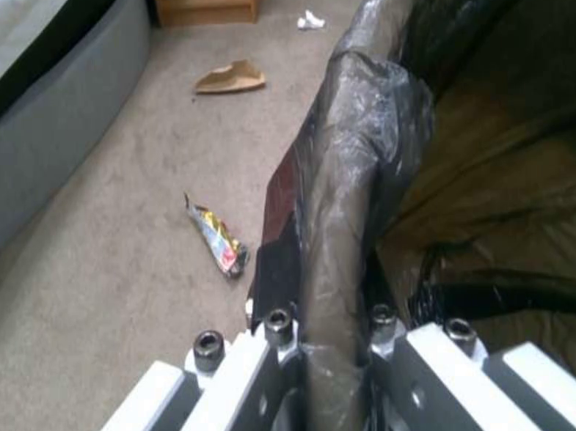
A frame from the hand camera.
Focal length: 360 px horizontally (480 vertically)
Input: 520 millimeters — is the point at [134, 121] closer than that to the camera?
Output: No
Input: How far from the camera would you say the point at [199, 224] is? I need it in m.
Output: Somewhere near 0.754 meters.
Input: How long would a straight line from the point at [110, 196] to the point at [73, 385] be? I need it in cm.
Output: Estimated: 37.0 centimeters.
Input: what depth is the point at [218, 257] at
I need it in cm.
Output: I'd estimate 69.3 centimeters.
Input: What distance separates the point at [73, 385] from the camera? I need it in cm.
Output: That's 55.8 centimeters.
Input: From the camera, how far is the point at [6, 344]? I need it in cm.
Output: It's about 60.3 centimeters away.
